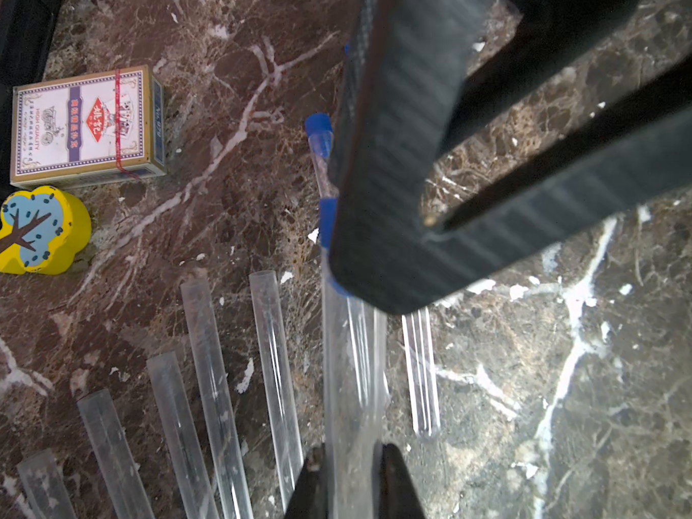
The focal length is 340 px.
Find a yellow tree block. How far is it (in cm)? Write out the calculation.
Location: (44, 233)
Edge pixels: (0, 213), (74, 254)
Apparent size = √((74 - 0)² + (254 - 213)²) = 85 px
Real size ≈ 5.0 cm
Distance from the camera = focal length × real size / apparent size = 340 × 5.0 / 85 = 20.0 cm
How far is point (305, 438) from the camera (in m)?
0.192
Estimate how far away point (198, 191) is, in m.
0.214
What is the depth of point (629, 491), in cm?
17.6
